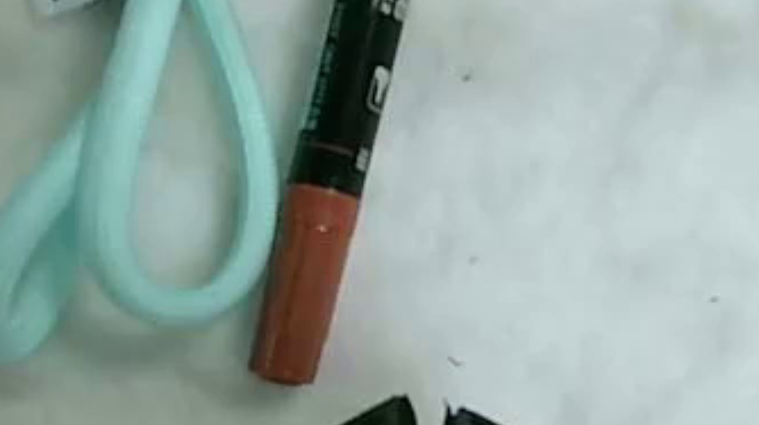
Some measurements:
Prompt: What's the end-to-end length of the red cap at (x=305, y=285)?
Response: Roughly 2.9 cm.

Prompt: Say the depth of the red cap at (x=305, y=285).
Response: That's 15.0 cm.

